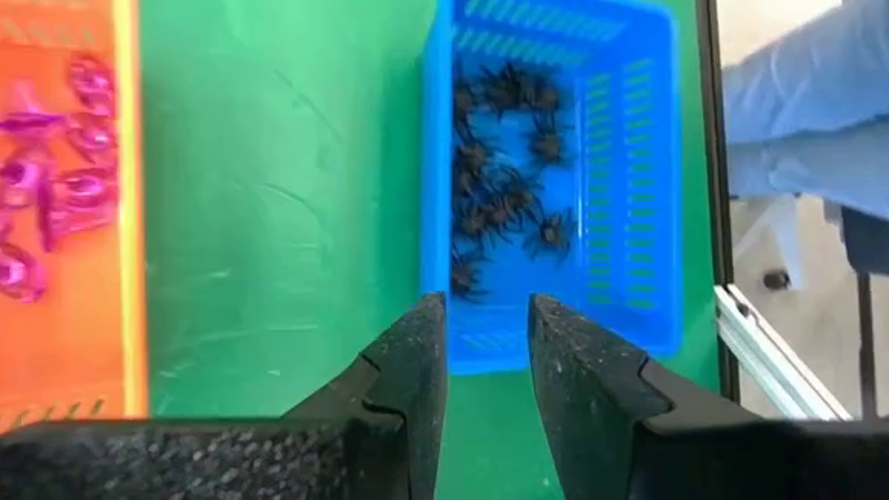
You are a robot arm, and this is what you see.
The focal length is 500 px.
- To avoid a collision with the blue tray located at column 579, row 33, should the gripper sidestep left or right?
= left
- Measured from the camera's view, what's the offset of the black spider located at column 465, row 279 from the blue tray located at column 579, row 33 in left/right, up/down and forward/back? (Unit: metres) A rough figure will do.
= left: 0.05, down: 0.11, forward: 0.01
